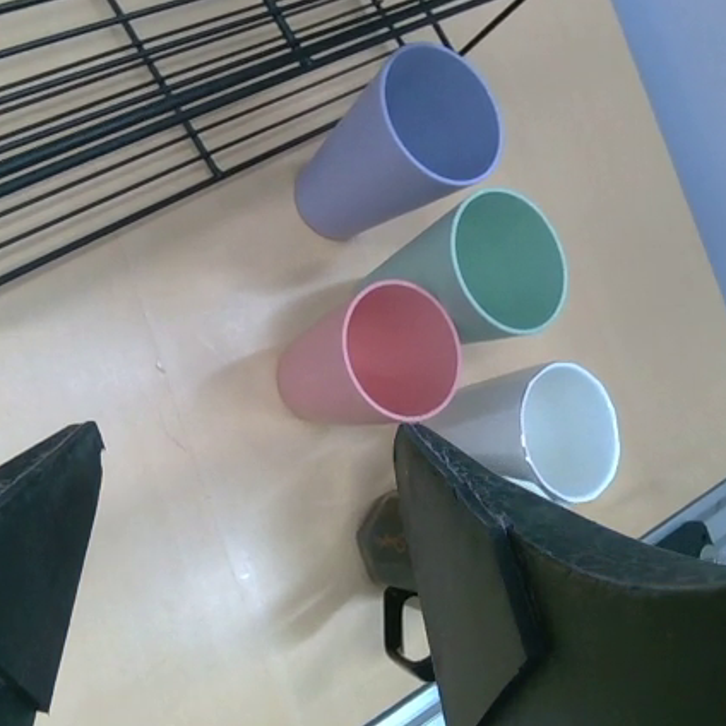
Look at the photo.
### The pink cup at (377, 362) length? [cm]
approx. 10.6 centimeters

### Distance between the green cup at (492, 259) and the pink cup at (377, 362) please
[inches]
approx. 3.9 inches

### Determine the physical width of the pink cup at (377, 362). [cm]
approx. 7.3 centimeters

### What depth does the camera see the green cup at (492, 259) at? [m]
approx. 0.424 meters

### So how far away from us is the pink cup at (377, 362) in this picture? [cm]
approx. 42.2 centimeters

